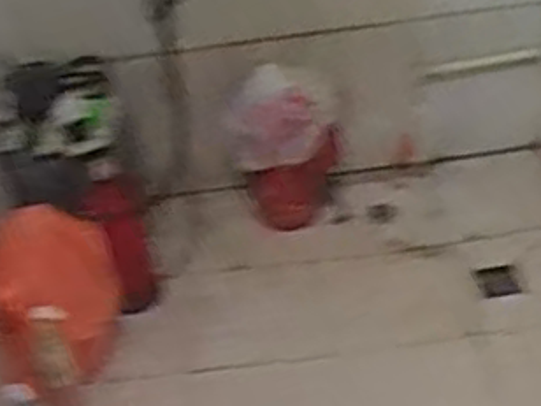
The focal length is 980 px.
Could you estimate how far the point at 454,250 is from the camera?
1962 mm

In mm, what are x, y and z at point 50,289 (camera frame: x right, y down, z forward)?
(-380, 149, 1696)

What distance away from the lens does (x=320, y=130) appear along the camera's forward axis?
1872 mm

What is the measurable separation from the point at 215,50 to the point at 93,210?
445 mm

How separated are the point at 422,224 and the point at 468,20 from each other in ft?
1.376

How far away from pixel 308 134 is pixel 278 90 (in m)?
0.105

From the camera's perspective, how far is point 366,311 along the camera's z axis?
187.7cm

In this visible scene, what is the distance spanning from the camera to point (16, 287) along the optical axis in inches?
66.55

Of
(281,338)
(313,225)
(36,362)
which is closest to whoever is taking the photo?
(36,362)

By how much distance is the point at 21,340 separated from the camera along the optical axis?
168.3 centimetres

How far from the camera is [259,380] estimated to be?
1.780 meters

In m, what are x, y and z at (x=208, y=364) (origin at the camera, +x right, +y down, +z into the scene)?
(-0.115, 0.299, 1.805)

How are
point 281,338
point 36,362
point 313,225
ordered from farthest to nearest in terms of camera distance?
point 313,225, point 281,338, point 36,362

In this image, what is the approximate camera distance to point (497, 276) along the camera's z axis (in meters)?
1.884

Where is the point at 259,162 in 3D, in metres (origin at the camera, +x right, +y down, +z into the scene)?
(-0.023, -0.080, 1.947)

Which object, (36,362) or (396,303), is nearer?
(36,362)

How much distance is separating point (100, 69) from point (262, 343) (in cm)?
60.4

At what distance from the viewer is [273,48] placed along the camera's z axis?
1995mm

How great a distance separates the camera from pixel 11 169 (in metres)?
1.816

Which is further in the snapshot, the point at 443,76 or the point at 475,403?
the point at 443,76

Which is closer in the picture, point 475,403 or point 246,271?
point 475,403

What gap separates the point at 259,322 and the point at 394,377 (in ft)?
0.926

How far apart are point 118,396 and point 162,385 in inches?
3.20
